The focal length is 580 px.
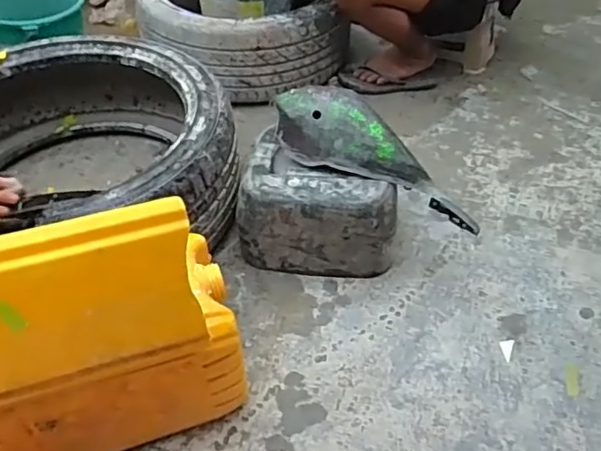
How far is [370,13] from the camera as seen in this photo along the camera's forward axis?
1502 millimetres

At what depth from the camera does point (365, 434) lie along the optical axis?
956mm

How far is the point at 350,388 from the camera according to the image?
101.5cm

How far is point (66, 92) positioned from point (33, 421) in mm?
975

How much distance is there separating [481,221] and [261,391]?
0.628m

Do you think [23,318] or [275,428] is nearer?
[23,318]

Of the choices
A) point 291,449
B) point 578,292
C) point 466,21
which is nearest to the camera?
point 291,449

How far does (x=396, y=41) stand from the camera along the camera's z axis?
1.605 m

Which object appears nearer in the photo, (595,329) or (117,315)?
(117,315)

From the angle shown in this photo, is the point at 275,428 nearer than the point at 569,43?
Yes

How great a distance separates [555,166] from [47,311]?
3.960 feet

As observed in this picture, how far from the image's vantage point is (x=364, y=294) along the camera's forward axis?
1160mm

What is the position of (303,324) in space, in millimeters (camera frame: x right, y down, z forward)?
(5, 188, 1117)

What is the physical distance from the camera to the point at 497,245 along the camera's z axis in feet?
4.073

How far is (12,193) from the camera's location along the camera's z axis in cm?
93.1

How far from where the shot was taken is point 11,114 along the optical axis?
4.872 feet

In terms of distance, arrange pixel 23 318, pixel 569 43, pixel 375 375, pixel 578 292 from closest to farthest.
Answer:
pixel 23 318
pixel 375 375
pixel 578 292
pixel 569 43

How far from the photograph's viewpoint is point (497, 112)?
160.4 centimetres

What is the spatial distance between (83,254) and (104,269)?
29 millimetres

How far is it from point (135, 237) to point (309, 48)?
3.321 feet

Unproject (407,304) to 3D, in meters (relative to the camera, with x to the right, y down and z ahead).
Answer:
(0.211, 0.155, 1.138)

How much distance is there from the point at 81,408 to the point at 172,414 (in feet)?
0.472

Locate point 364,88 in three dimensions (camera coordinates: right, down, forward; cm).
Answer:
(18.6, -39.4, 168.0)
